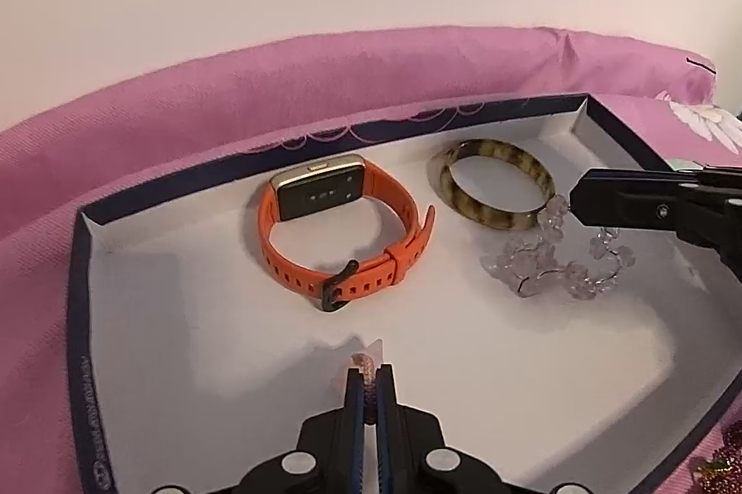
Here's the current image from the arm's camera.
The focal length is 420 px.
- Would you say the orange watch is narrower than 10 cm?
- yes
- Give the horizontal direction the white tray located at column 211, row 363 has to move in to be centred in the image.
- right
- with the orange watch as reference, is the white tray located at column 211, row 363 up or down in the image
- down
